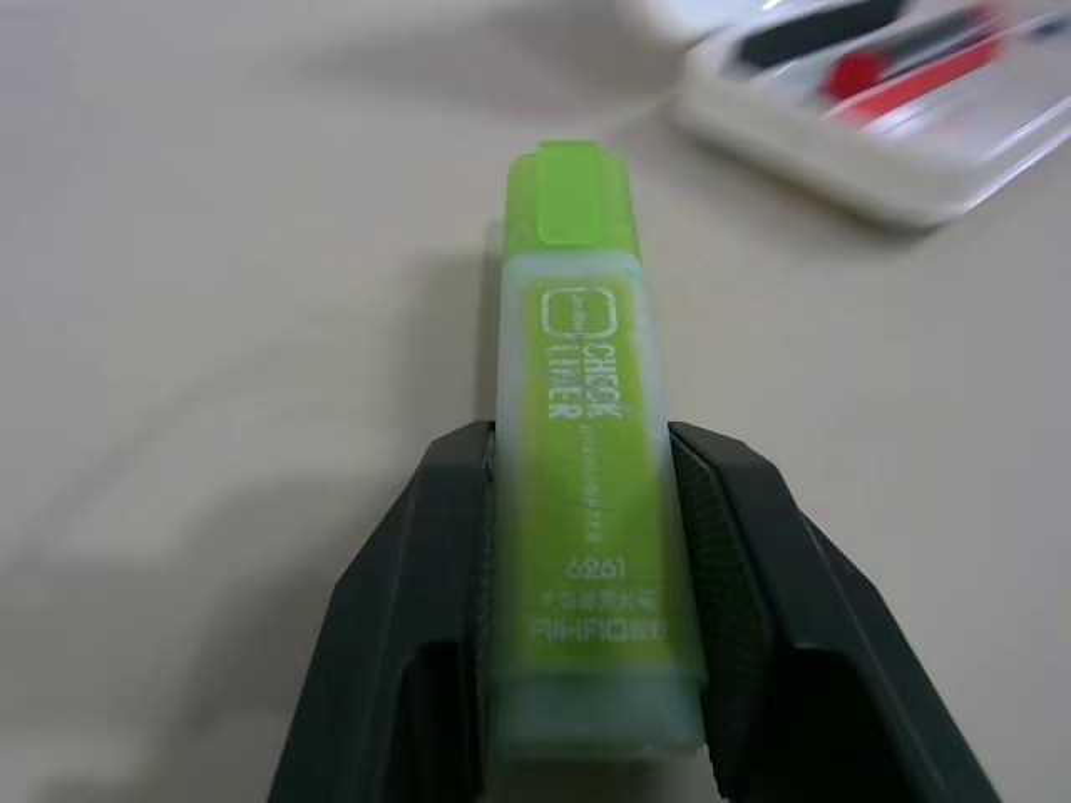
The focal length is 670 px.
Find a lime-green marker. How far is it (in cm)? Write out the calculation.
Position in the image: (586, 435)
Edge pixels: (497, 450), (670, 450)
Size in pixels = 670 - 497 = 173 px
Real size: about 2.4 cm
Depth = focal length * real size / size in pixels = 670 * 2.4 / 173 = 9.3 cm
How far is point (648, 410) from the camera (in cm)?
9.5
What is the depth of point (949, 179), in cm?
15.2
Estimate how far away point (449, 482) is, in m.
0.078
